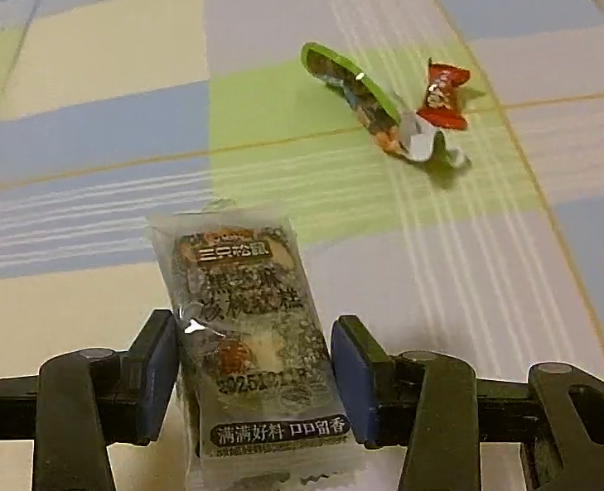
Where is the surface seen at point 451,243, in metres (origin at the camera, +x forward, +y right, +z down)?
(0.301, 0.074, 0.000)

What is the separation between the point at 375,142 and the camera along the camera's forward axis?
1.139ft

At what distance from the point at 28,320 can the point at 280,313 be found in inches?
8.40

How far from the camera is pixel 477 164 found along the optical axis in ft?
1.074

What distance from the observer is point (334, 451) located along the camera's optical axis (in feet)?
0.443

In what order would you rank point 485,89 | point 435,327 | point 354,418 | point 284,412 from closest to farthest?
1. point 354,418
2. point 284,412
3. point 435,327
4. point 485,89

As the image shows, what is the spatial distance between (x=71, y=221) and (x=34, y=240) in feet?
0.083

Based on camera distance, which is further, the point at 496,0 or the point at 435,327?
the point at 496,0

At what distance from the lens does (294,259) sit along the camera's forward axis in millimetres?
155

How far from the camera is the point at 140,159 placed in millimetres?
367

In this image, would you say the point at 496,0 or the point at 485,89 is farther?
the point at 496,0

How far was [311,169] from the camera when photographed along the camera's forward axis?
1.123 feet

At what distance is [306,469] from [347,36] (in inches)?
13.40

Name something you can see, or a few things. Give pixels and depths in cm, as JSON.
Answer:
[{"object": "green-wrapped snack", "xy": [365, 96], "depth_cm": 33.3}, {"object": "small red candy", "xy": [444, 100], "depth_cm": 34.2}]

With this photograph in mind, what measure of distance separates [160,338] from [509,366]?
0.185m

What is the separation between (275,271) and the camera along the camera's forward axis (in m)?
0.152

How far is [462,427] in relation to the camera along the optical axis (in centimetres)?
7.8

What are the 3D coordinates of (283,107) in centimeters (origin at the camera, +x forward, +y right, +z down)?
(37.7, -1.1, -8.5)
